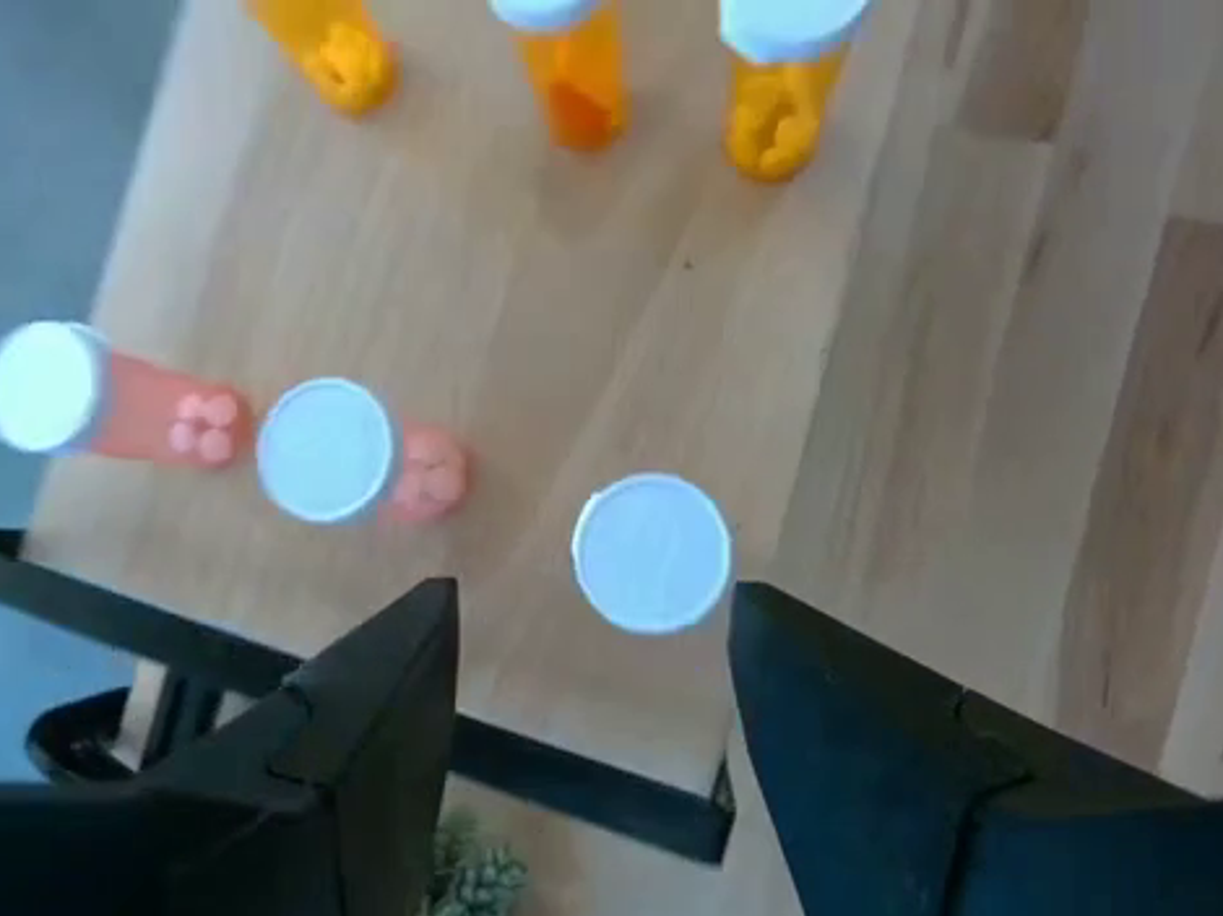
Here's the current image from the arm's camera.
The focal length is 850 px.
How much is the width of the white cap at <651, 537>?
About 2.6cm

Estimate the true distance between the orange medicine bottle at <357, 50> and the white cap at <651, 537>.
About 14.7cm

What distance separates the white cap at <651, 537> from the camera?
About 14.0cm

